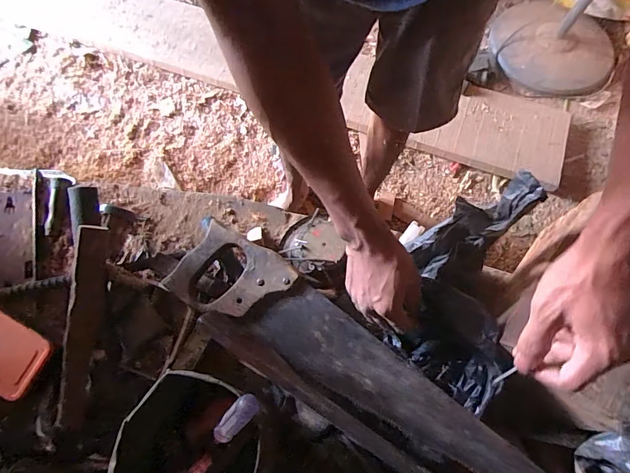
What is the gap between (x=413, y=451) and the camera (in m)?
0.460

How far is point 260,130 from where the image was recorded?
1.243 meters

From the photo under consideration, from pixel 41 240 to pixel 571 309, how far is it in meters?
0.733

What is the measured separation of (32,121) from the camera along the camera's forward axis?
51.41 inches

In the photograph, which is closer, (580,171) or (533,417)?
(533,417)

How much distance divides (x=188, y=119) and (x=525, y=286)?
113.6 centimetres

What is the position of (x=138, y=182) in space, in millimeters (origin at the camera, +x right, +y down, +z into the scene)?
(-529, -162, 1163)

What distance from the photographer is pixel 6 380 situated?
1.635ft

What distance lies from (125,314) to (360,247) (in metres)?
0.349

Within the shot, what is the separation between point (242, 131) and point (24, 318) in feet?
2.752

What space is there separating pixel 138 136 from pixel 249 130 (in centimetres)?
35.6

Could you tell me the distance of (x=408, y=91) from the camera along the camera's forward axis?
0.663m

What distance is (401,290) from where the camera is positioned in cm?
41.6

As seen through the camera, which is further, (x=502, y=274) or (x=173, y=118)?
(x=173, y=118)

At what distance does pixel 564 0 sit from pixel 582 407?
138.2 centimetres

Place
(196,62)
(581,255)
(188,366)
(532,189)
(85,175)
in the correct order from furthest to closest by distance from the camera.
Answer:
(196,62)
(85,175)
(188,366)
(532,189)
(581,255)

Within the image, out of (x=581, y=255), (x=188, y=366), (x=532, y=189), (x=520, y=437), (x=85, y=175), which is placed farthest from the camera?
(x=85, y=175)

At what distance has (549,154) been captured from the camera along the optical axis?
1142 millimetres

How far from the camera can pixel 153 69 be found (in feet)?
4.360

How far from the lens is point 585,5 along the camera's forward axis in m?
1.214

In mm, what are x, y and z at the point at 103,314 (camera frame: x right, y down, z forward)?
(-281, 104, 517)

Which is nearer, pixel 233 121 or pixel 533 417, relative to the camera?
pixel 533 417

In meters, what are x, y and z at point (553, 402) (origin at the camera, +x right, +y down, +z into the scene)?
(0.380, 0.264, 0.618)
